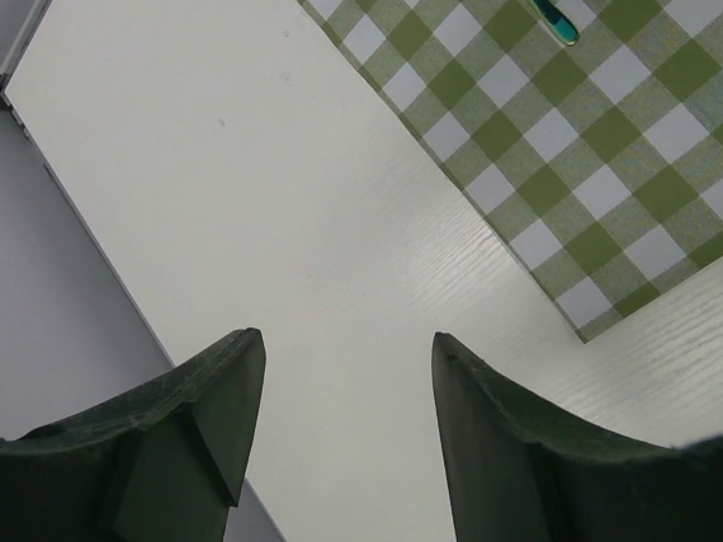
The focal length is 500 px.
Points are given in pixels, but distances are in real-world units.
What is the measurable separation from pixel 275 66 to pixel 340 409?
0.28m

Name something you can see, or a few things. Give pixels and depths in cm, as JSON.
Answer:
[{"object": "checked cloth", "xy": [584, 140], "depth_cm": 31.0}]

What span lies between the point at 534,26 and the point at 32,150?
57.8 centimetres

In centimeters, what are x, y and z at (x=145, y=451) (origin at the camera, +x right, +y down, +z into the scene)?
(-3.1, 2.6, 7.0)

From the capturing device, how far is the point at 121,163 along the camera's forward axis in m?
0.48

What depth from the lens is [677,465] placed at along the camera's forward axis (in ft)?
0.12

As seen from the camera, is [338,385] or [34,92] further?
[34,92]

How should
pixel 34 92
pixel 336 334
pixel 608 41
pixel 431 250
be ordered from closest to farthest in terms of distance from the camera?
1. pixel 608 41
2. pixel 431 250
3. pixel 336 334
4. pixel 34 92

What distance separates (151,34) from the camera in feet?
1.48

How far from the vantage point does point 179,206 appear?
1.497 ft

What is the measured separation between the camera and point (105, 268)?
55.5 centimetres

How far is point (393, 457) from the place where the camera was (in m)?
0.39

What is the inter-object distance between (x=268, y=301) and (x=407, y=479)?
0.601ft

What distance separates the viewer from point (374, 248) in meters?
0.38

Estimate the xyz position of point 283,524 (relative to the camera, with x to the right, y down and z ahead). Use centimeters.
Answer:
(-7.0, 22.8, 43.7)

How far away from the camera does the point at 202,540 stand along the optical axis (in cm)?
9.4

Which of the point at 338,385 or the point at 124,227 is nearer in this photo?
the point at 338,385

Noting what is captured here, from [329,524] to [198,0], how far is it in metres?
0.46
